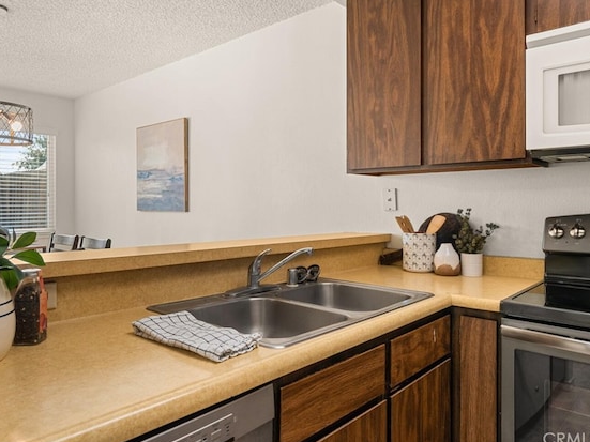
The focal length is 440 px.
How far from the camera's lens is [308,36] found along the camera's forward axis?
2.74 m

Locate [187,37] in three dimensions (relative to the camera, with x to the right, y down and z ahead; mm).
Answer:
(-780, -1331, 3158)

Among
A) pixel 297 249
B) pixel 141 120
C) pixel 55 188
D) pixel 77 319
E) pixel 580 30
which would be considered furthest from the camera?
pixel 55 188

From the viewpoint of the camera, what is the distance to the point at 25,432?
0.58 m

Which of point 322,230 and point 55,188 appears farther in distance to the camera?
point 55,188

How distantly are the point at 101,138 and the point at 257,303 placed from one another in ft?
12.7

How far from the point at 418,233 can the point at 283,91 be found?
4.55 ft

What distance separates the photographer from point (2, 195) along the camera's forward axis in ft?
14.9

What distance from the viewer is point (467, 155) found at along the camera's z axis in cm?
175

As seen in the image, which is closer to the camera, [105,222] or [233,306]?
[233,306]

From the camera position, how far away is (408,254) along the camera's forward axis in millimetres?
2080

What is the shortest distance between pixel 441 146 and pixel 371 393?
1.07 m

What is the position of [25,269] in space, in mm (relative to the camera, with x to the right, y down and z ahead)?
(-628, 112, 998)

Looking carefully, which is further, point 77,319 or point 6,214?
point 6,214

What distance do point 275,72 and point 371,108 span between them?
1.12 metres

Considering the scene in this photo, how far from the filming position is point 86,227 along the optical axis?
4811mm

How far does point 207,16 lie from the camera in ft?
9.23

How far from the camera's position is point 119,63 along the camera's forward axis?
3733mm

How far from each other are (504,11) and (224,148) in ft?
6.84

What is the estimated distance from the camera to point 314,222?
272cm

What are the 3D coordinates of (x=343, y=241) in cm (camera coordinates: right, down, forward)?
(22, 9, 200)

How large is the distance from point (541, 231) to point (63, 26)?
125 inches

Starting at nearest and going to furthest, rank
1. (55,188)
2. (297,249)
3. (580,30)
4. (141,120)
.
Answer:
1. (580,30)
2. (297,249)
3. (141,120)
4. (55,188)
